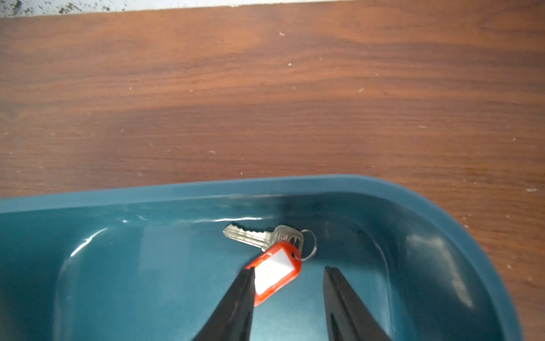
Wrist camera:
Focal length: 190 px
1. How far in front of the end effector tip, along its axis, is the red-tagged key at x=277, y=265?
The red-tagged key at x=277, y=265: 2 cm.
